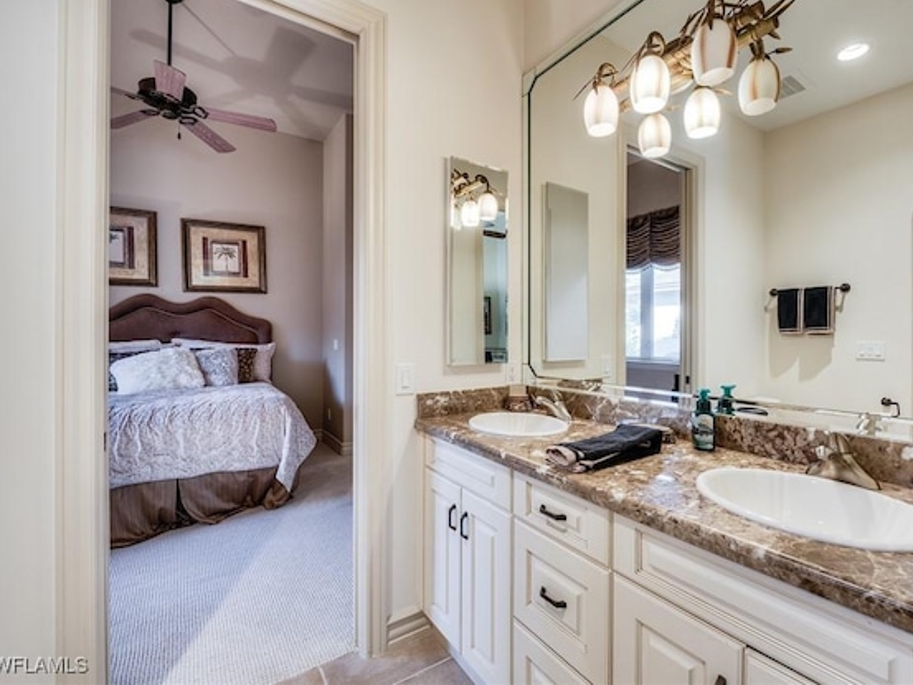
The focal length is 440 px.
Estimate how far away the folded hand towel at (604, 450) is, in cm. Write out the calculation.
Opposite edges: (549, 463), (664, 432)
Physical size ≈ 32.8 cm
Size in the image = sqrt((664 - 549)^2 + (463 - 432)^2) = 119 px
Depth = focal length * physical size / size in the image = 440 * 32.8 / 119 = 121.3 cm
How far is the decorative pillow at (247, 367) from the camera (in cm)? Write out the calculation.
Opposite edges: (246, 348), (246, 382)
Physical size ≈ 32.9 cm
Size in the image = 382 - 348 = 34 px
Depth = focal length * physical size / size in the image = 440 * 32.9 / 34 = 425.8 cm
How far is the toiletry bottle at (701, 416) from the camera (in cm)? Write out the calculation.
Opposite edges: (703, 388), (702, 451)
Physical size ≈ 19.4 cm
Size in the image = sqrt((703 - 702)^2 + (451 - 388)^2) = 63 px
Depth = focal length * physical size / size in the image = 440 * 19.4 / 63 = 135.5 cm
